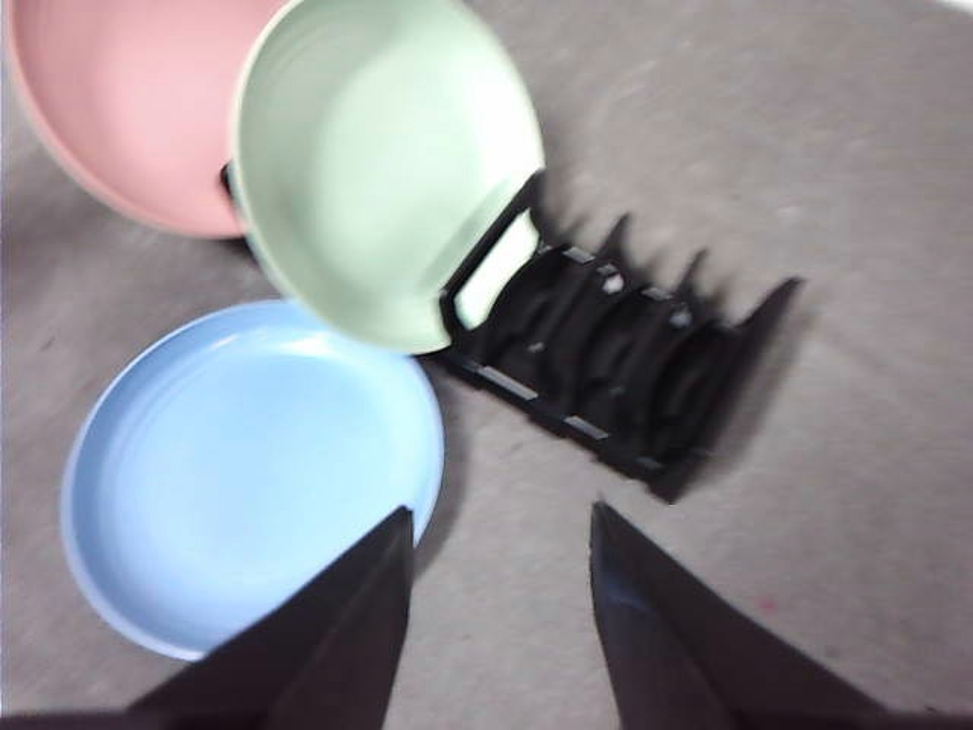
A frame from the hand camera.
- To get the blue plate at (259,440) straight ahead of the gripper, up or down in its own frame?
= down
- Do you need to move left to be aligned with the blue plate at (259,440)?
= Yes
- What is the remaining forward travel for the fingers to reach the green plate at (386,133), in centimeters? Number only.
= 32.3
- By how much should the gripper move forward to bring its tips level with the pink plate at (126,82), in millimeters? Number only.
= 346
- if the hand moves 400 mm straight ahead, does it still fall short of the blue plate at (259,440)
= No
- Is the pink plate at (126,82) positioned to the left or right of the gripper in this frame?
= left
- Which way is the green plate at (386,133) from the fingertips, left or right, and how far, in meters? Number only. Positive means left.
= +0.066
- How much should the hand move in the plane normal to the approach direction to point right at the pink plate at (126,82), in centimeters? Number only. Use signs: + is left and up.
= +22.5, +7.9
